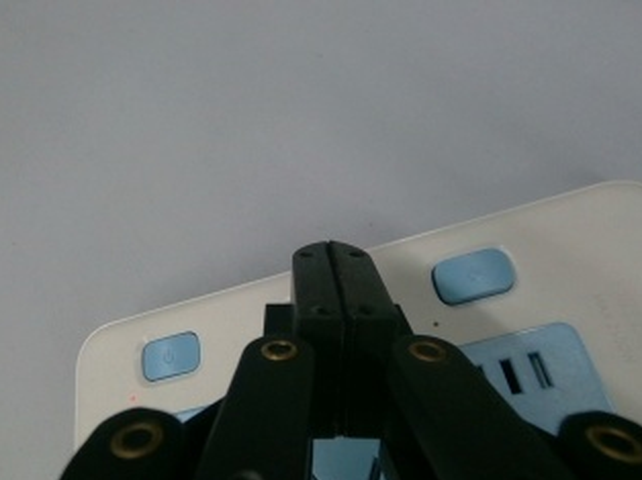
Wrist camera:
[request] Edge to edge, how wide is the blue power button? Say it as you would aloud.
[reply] Twelve millimetres.
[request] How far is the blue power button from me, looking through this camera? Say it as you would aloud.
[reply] One hundred twenty-six millimetres.
